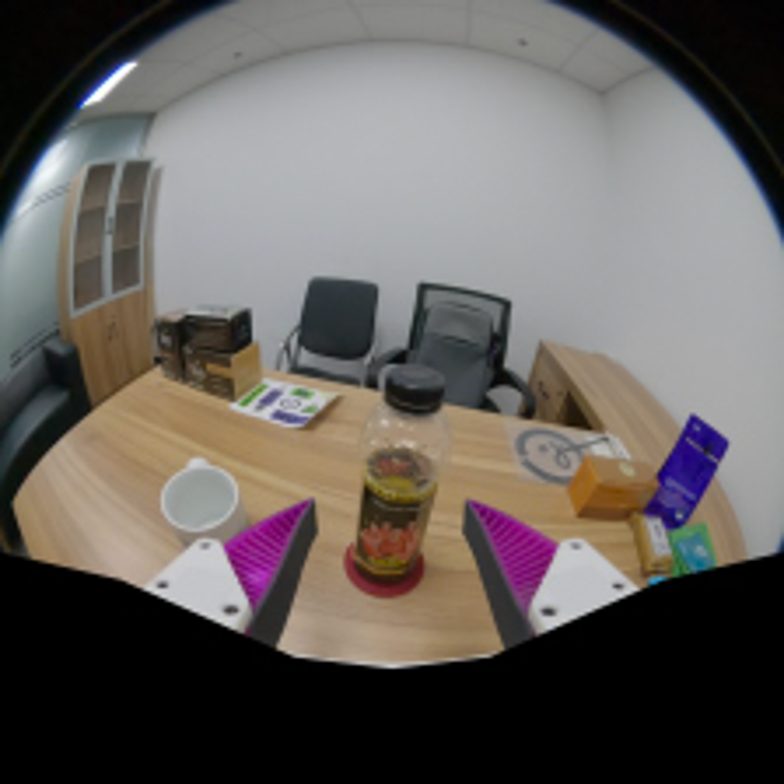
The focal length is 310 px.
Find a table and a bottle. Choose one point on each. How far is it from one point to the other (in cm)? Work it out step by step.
Table: pixel (316, 474), depth: about 42.2 cm
Bottle: pixel (397, 481), depth: about 20.5 cm
Gap in the image plane: about 12.8 cm
Depth gap = 42.2 - 20.5 = 21.7 cm
Total distance = sqrt(gap in the image plane^2 + depth gap^2) = sqrt(12.8^2 + 21.7^2) = 25.2 cm
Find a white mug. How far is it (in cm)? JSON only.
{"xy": [201, 502], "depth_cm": 28.3}
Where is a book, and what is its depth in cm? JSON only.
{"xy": [285, 404], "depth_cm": 56.9}
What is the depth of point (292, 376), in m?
0.679
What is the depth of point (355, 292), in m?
1.444
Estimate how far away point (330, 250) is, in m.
1.588
